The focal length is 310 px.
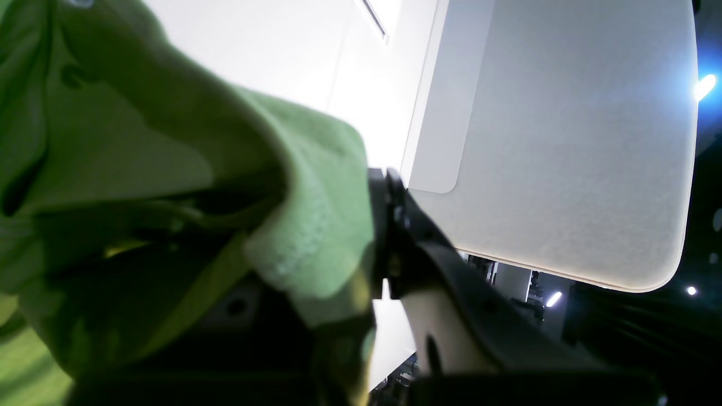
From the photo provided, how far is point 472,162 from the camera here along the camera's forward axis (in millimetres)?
573

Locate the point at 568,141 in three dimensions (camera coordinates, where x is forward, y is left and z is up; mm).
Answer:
(511, -337, 108)

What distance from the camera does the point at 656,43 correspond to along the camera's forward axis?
47.8 cm

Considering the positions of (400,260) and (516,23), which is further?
(516,23)

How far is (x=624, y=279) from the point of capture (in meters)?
0.45

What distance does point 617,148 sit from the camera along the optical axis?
482 mm

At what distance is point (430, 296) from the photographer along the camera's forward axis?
7.8 centimetres

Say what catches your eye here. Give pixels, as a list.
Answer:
- t-shirt (170, 113)

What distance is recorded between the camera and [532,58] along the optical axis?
0.55 m

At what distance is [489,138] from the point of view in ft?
1.85

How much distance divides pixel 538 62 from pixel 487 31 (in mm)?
118

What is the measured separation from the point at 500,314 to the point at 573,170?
1.791 ft

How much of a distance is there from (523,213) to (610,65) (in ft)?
0.92

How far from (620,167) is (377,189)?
546mm

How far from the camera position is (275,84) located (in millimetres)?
306

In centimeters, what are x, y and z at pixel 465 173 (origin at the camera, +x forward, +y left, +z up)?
(57.7, -18.4, 6.2)

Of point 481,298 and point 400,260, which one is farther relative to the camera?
point 400,260

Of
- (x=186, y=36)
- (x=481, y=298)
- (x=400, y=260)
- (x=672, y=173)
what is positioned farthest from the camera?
(x=672, y=173)
